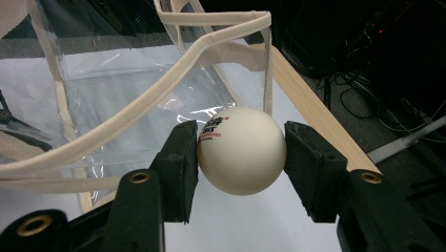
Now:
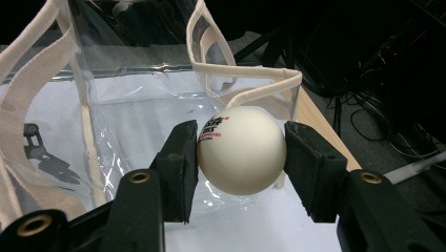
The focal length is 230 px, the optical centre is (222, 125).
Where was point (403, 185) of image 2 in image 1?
[393, 159]
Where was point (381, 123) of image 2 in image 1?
[370, 101]
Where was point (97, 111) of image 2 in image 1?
[72, 86]
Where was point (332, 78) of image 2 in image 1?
[320, 58]
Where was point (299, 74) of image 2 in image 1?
[267, 14]
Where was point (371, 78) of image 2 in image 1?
[359, 57]
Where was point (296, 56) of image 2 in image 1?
[282, 38]
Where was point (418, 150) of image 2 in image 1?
[406, 125]
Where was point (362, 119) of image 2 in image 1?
[351, 98]
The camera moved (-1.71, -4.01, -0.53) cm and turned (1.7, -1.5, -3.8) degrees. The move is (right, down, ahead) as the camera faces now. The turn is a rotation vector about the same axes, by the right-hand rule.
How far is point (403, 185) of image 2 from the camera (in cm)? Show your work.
In image 1: (393, 159)
Lens distortion: small
Without the rotation = (393, 159) rotated by (-1.7, 1.5, 3.8) degrees = (401, 179)
Shift in y = 179 − 185 = -6 px, too small to triangulate
Depth ≈ 130.1 cm
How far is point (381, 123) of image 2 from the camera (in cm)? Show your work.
In image 1: (370, 101)
Lens distortion: small
Without the rotation = (370, 101) rotated by (-1.7, 1.5, 3.8) degrees = (379, 118)
Shift in y = 118 − 123 = -5 px, too small to triangulate
Depth ≈ 155.9 cm
